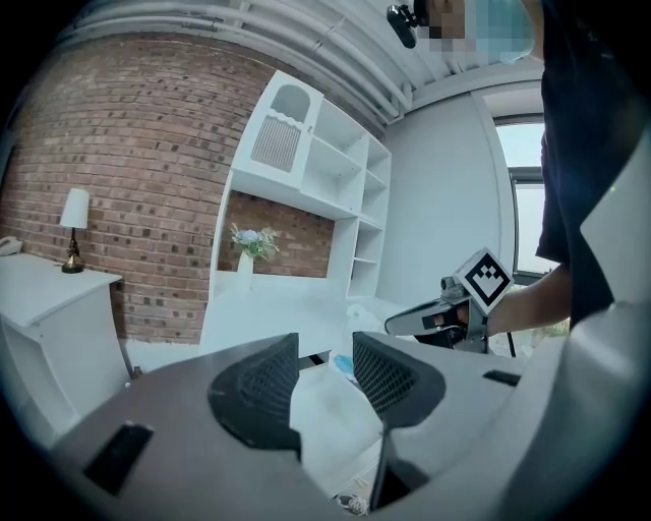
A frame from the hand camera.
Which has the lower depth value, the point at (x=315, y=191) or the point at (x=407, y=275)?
The point at (x=315, y=191)
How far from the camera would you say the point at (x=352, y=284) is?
125.7 cm
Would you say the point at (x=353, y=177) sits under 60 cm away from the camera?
Nope
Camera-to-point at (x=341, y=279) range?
98.3 cm
